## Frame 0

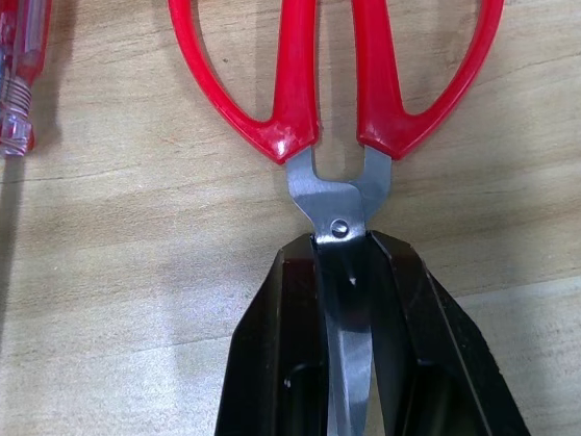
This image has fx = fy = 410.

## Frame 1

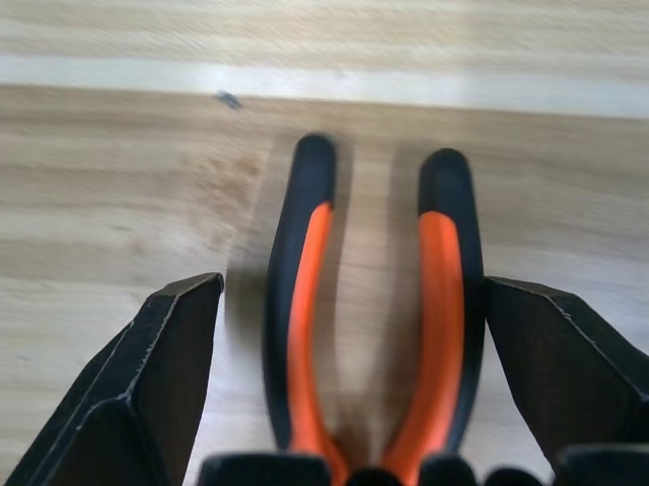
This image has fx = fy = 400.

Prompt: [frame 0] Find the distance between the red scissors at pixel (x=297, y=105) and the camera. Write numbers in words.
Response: eleven centimetres

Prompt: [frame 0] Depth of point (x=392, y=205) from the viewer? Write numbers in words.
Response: eleven centimetres

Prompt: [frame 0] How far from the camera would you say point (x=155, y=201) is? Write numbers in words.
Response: eleven centimetres

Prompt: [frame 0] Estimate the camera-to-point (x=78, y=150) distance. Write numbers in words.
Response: twelve centimetres

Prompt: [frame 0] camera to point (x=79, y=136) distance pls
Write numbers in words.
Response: twelve centimetres

